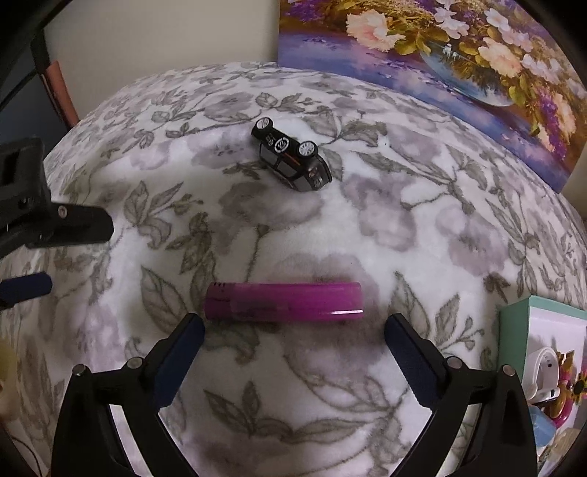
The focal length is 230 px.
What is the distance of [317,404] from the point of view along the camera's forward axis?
3.63 inches

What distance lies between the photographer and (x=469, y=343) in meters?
0.10

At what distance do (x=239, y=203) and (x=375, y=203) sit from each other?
93 millimetres

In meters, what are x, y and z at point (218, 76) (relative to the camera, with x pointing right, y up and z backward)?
(-0.126, 0.299, -0.280)

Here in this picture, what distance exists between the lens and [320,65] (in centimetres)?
26.6

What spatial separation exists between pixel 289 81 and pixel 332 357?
0.33 metres

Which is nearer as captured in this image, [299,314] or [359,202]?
[299,314]

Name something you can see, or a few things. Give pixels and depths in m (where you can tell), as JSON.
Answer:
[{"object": "magenta lighter", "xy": [284, 302], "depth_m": 0.107}, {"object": "small black toy car", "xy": [292, 158], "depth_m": 0.131}, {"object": "teal box", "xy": [515, 335]}, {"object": "flower painting", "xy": [459, 62]}, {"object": "floral fleece blanket", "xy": [294, 228], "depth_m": 0.138}]

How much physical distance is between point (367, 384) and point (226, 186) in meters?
0.15

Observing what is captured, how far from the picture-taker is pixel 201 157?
17.2cm

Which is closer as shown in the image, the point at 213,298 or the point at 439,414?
the point at 439,414

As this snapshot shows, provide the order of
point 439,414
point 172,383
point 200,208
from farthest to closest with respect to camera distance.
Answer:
point 200,208 > point 172,383 > point 439,414

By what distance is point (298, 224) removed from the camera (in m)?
0.14

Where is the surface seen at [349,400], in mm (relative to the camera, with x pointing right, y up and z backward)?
(29, -74, -93)

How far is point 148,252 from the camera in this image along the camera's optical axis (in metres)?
0.13

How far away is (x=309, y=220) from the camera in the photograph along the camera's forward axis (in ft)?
0.46

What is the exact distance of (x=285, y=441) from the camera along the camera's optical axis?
0.08 m

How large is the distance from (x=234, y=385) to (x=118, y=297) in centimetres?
9.7
